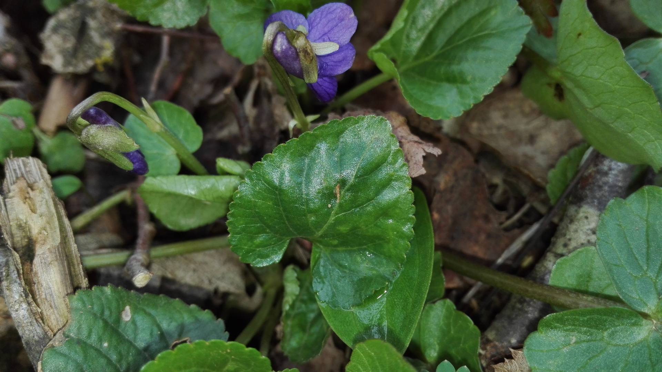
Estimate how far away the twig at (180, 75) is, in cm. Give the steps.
Edges: (197, 42), (168, 100)
Actual size ≈ 2.8 cm
Apparent size = √((197 − 168)² + (100 − 42)²) = 65 px
Focal length ≈ 470 px
Depth = focal length × actual size / apparent size = 470 × 2.8 / 65 = 20.2 cm
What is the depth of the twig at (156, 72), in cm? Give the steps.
Edges: (168, 35), (151, 101)
Actual size ≈ 3.0 cm
Apparent size = √((168 − 151)² + (101 − 35)²) = 68 px
Depth = focal length × actual size / apparent size = 470 × 3.0 / 68 = 20.7 cm
